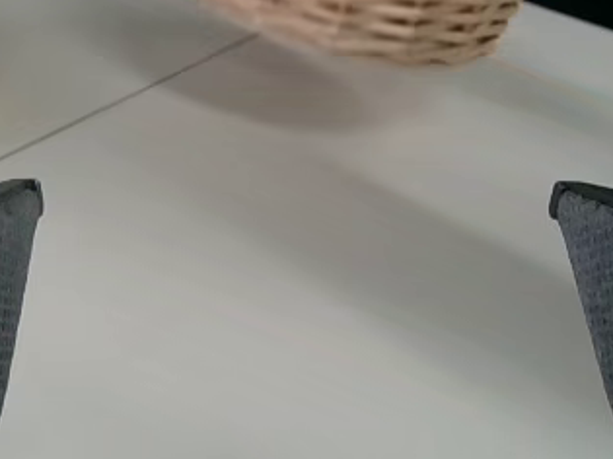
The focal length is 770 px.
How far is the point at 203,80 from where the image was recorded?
0.423 m

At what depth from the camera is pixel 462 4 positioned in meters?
0.328

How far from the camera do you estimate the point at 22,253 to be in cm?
9.3

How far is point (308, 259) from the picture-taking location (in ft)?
1.036

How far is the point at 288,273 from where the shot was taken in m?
0.305

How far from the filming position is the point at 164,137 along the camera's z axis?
0.365 meters

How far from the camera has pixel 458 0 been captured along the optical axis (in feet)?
1.067

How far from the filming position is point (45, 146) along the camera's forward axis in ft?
1.093
